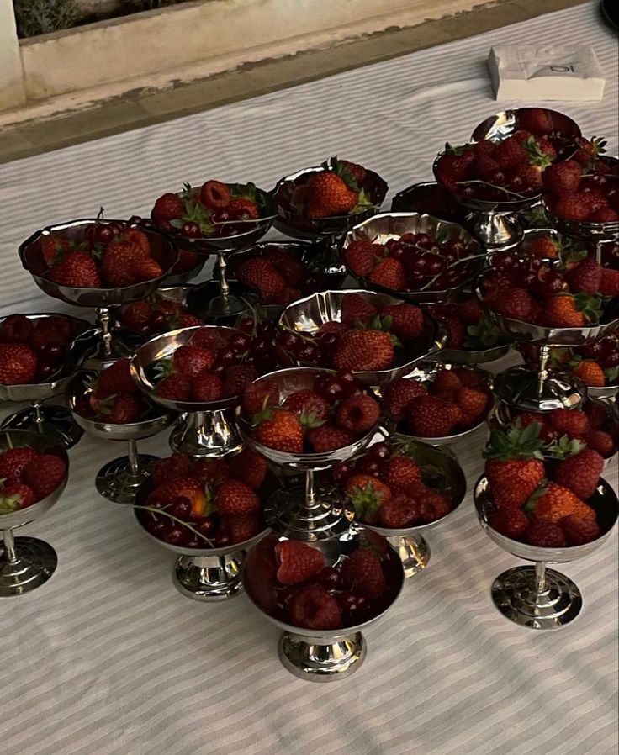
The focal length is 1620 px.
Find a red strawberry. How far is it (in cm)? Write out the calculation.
Location: (363, 351)
Endpoints: (333, 353), (393, 348)
Size in pixels = sqrt((393 - 333)**2 + (353 - 348)**2) = 60 px
True size ~ 3.8 cm
Distance = focal length * true size / size in pixels = 1620 * 3.8 / 60 = 102.6 cm
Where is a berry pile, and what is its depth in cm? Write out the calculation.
Location: (360, 336)
Endpoints: (284, 348), (425, 324)
Size in pixels = sqrt((425 - 284)**2 + (348 - 324)**2) = 143 px
True size ~ 9.3 cm
Distance = focal length * true size / size in pixels = 1620 * 9.3 / 143 = 105.4 cm
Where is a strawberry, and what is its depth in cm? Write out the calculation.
Location: (514, 465)
Endpoints: (507, 507), (520, 427)
Size in pixels = sqrt((520 - 507)**2 + (507 - 427)**2) = 81 px
True size ~ 5.0 cm
Distance = focal length * true size / size in pixels = 1620 * 5.0 / 81 = 100.0 cm
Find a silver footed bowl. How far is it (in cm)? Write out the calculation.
Location: (331, 310)
Endpoints: (286, 307), (439, 351)
Size in pixels = sqrt((439 - 286)**2 + (351 - 307)**2) = 159 px
True size ~ 10.7 cm
Distance = focal length * true size / size in pixels = 1620 * 10.7 / 159 = 109.0 cm
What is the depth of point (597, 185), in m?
1.194
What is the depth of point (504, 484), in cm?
100.1
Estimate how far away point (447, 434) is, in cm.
109.0
